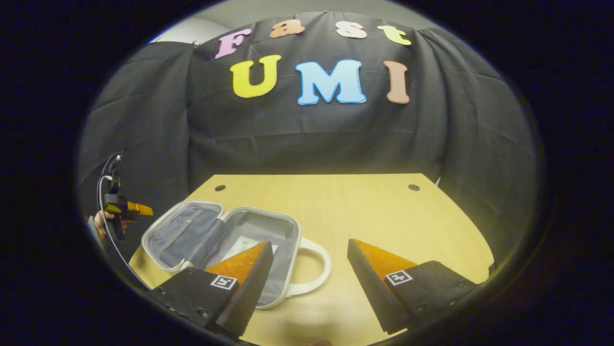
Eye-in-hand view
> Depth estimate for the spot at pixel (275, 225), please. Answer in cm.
37.9 cm
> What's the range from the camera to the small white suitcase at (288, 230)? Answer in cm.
35.7 cm
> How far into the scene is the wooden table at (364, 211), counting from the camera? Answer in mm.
451 mm
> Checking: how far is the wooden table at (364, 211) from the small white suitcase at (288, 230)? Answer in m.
0.248 m
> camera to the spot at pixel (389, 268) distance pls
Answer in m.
0.078 m
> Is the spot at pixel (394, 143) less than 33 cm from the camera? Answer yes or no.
no
